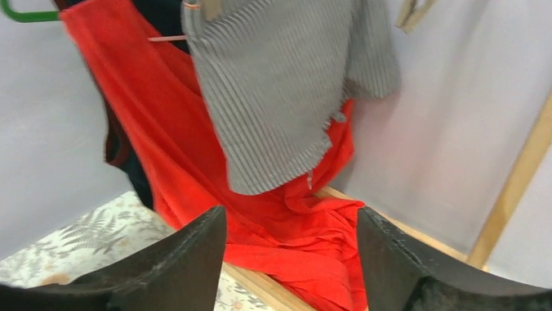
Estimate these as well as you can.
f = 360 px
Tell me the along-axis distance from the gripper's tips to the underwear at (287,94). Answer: 28.5 centimeters
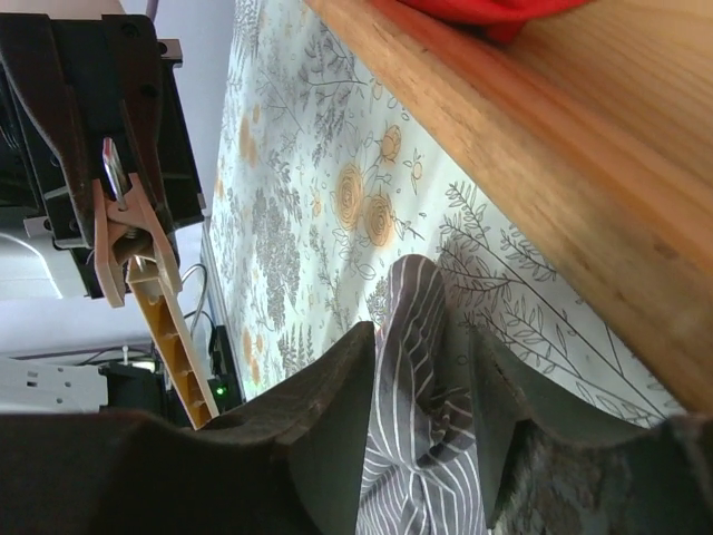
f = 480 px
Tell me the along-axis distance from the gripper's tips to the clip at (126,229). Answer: 3.9 centimeters
